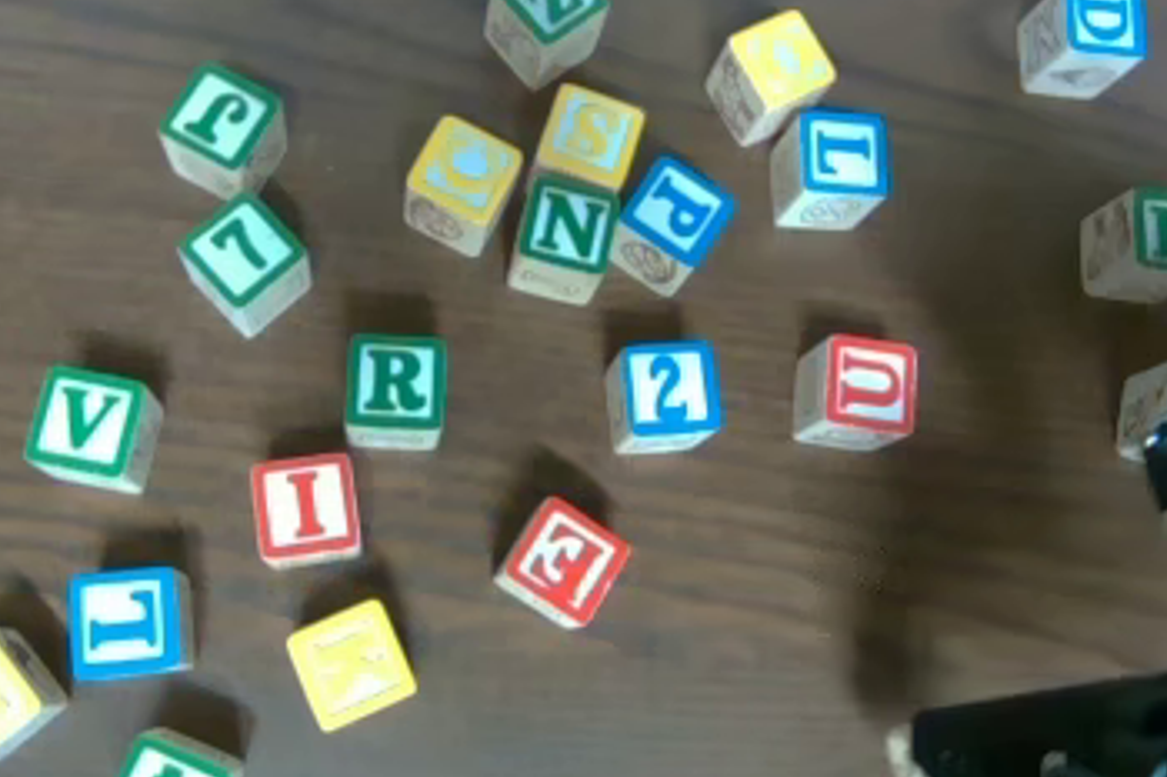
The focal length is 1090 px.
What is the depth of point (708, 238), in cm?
35.4
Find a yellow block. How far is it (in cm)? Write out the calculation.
Pixel: (341, 648)
Opposite edges: (304, 685), (399, 644)
Span in the image = √((399 − 304)² + (685 − 644)²) = 103 px
Real span ≈ 3.0 cm
Distance from the camera = focal length × real span / span in the image = 1090 × 3.0 / 103 = 31.7 cm
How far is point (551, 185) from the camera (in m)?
0.352
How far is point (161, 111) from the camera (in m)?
0.377
